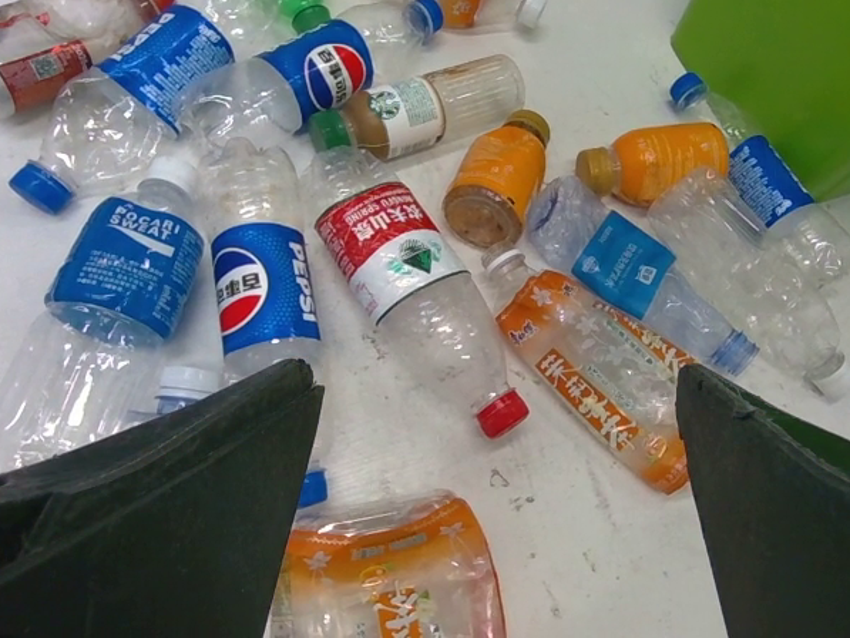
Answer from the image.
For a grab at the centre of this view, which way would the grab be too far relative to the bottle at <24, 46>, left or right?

right

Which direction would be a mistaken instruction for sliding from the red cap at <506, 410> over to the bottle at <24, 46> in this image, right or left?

right

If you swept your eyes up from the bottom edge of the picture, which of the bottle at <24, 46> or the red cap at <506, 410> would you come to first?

the red cap

